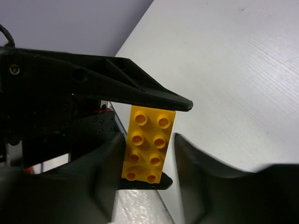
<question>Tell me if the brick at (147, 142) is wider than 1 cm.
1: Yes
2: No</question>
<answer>1</answer>
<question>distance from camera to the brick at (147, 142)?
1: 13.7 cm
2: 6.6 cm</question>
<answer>1</answer>
